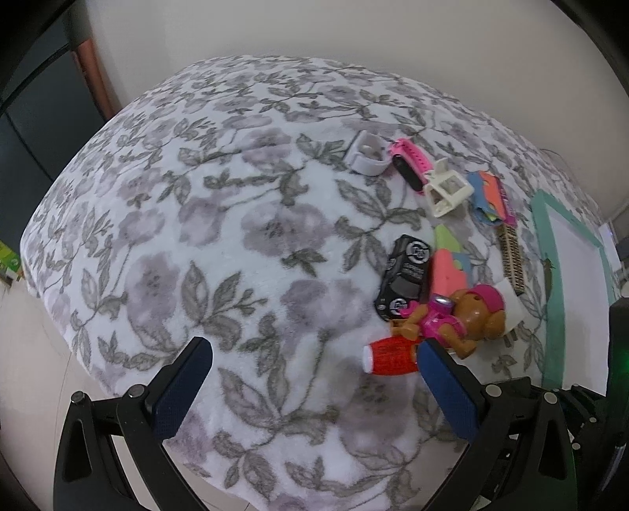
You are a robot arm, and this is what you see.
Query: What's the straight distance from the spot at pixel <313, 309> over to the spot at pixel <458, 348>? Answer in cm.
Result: Approx. 10.5 cm.
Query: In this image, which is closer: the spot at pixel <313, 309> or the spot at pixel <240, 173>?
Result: The spot at pixel <313, 309>.
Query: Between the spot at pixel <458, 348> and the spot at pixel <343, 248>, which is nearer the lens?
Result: The spot at pixel <458, 348>.
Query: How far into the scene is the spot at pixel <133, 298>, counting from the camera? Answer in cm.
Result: Approx. 17.5 cm.
